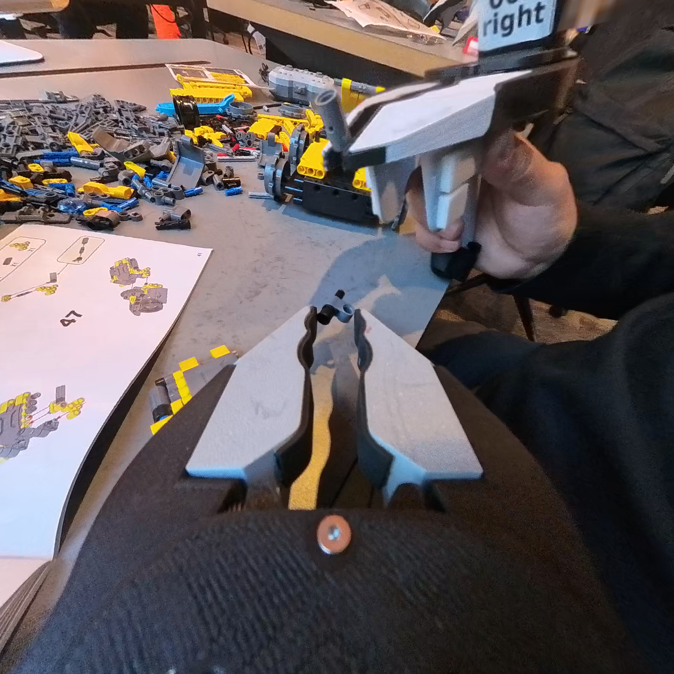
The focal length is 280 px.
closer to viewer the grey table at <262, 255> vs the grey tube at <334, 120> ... The grey tube
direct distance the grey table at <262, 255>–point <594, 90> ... 105.7 centimeters
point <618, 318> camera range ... 25.6 centimeters
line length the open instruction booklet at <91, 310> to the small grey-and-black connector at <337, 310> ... 14.0 centimeters
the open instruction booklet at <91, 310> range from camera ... 16.0 centimeters
